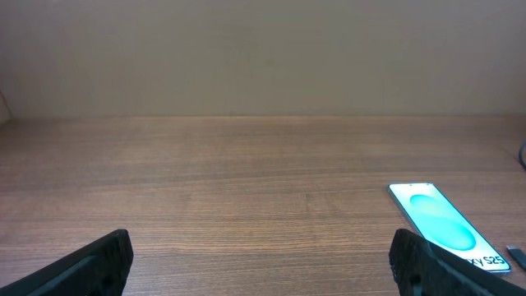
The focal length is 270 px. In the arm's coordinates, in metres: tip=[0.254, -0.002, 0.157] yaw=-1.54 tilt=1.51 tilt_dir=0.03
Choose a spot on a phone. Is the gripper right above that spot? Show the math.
Phone: at (431, 213)
Spot straight below the gripper: below the image
Offset right in the image ≈ 0.222 m
Offset up in the image ≈ 0.192 m
Image right, in the arm's axes = (cos(yaw), sin(yaw)) = (cos(-1.54), sin(-1.54)) = (0.031, -1.000)
Image up, in the arm's axes = (-sin(yaw), cos(yaw)) = (1.000, 0.031)
Move = offset right × image right + offset up × image up = 0.222 × (0.031, -1.000) + 0.192 × (1.000, 0.031) = (0.199, -0.216) m
Target = tip + move = (0.254, -0.002) + (0.199, -0.216) = (0.453, -0.218) m
Distance to move = √(0.199² + (-0.216)²) = 0.294 m
Lined up (within 0.02 m)? 0.294 ≥ 0.02, so no
